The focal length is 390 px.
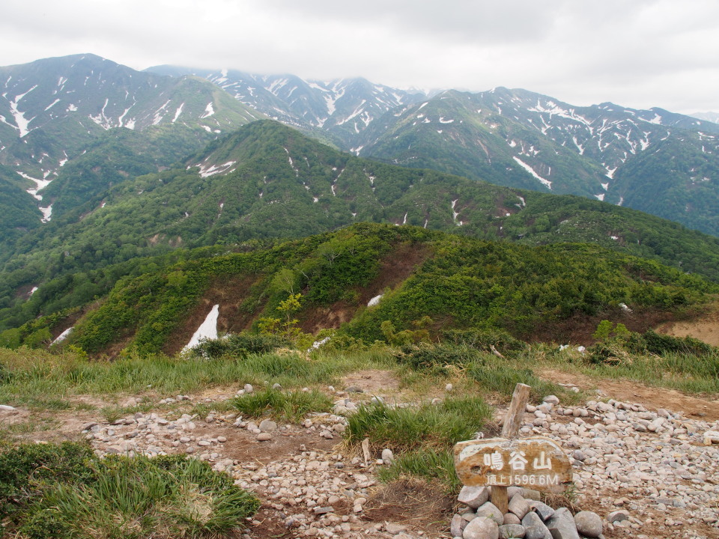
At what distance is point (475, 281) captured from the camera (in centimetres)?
3147

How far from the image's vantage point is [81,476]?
355cm

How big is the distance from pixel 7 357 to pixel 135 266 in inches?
2770

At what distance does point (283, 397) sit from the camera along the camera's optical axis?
20.2 ft

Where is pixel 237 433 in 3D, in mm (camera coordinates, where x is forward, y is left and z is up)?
(5477, 1720, -2312)

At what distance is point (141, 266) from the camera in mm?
66000

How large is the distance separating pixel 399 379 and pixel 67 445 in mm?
5626

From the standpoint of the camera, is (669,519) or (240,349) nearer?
(669,519)

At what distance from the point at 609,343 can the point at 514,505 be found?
9.76 meters

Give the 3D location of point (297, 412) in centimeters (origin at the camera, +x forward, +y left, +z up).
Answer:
(588, 94, -216)

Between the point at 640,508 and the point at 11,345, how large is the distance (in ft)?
210

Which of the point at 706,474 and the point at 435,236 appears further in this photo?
the point at 435,236

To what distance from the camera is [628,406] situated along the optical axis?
600 cm

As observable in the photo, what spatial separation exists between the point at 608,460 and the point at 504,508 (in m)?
2.11

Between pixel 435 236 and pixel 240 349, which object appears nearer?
pixel 240 349

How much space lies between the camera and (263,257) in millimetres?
48312

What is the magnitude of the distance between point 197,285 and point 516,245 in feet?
118

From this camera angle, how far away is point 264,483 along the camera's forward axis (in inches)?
164

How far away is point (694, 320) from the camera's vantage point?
21547 millimetres

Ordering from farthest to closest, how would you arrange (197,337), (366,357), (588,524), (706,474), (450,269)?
1. (197,337)
2. (450,269)
3. (366,357)
4. (706,474)
5. (588,524)

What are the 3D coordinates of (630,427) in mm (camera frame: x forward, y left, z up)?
(5410, -3779, -2201)

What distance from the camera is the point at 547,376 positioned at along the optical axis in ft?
26.3

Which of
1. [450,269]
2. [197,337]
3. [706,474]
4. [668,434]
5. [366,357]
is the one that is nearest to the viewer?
[706,474]
